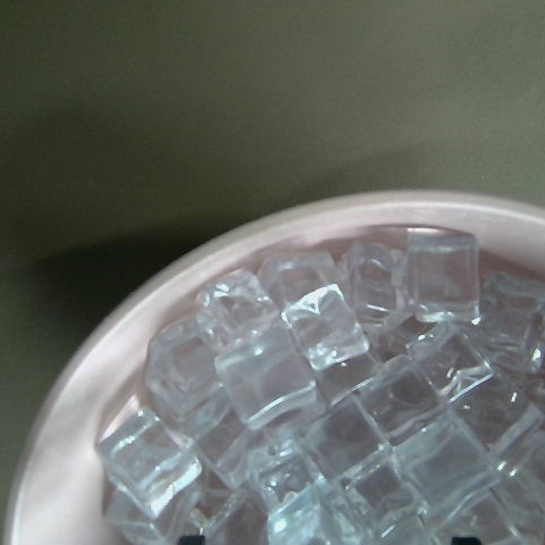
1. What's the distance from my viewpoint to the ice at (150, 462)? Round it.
7 inches
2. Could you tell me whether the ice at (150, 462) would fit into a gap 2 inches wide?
yes
